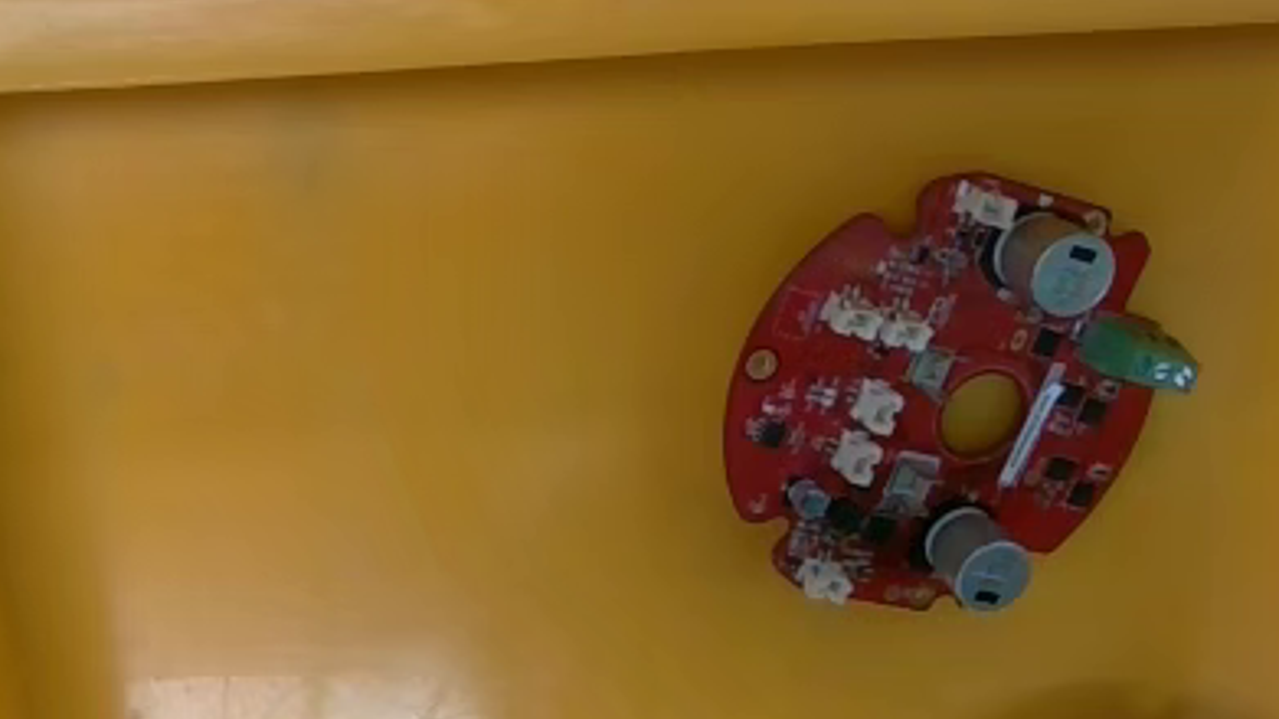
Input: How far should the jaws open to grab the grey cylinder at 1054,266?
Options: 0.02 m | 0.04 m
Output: 0.02 m
